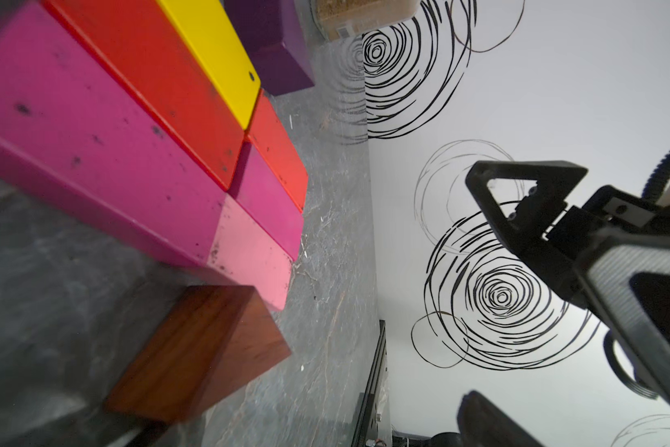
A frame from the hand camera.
To bring the tool in line with the rectangle at (126,31), nudge it left.
To be level with the pink brick at (257,189), the gripper must still advance 0.06 metres.
The yellow wooden brick at (199,19) sits 0.09 metres from the camera.
